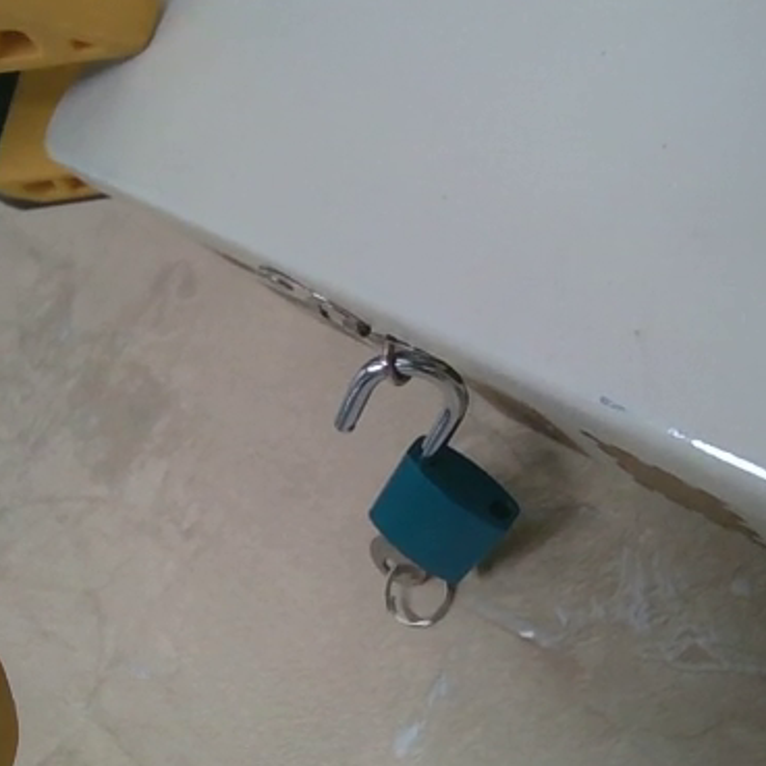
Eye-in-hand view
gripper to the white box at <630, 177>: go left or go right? Hmm, right.
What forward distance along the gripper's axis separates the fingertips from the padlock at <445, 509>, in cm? About 5.7 cm, forward only.
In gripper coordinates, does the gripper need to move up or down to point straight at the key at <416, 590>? It's down.
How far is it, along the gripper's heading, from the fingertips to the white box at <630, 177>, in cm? Estimated 1.6 cm.
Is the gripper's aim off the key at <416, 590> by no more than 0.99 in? nope
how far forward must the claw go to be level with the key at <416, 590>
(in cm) 7.5 cm forward.
